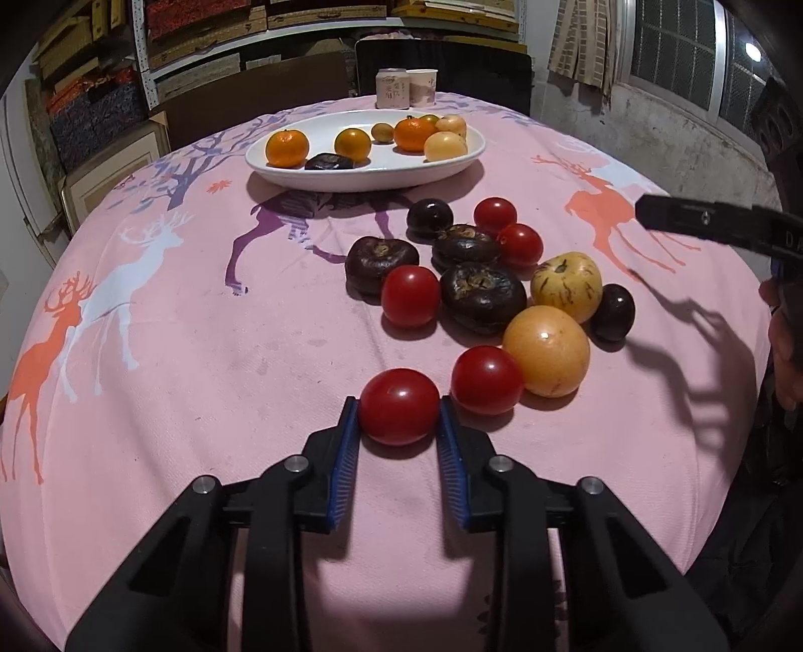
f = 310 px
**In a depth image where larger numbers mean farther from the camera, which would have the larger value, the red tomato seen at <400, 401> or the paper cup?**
the paper cup

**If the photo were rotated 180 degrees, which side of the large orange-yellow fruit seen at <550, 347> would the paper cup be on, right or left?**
right

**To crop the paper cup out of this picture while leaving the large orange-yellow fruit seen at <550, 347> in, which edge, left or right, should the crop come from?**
left

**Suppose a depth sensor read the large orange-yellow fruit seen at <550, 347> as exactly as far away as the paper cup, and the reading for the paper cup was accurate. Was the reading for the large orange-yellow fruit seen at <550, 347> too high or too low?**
too high

